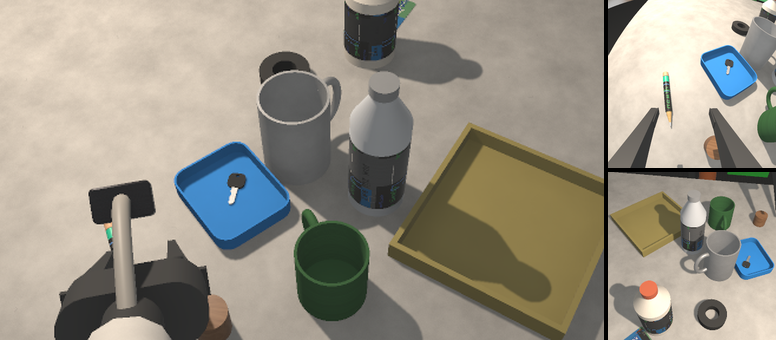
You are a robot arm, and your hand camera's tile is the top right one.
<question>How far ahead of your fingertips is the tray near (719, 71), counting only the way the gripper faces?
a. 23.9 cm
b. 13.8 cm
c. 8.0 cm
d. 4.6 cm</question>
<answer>b</answer>
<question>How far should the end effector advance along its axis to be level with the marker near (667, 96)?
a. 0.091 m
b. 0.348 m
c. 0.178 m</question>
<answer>a</answer>
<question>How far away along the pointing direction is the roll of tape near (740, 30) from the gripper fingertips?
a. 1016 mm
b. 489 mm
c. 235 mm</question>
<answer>c</answer>
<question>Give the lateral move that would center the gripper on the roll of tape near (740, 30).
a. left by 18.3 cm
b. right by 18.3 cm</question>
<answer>b</answer>
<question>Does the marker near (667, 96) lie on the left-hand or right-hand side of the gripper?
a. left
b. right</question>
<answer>a</answer>
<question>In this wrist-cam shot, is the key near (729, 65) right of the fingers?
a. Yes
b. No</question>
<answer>a</answer>
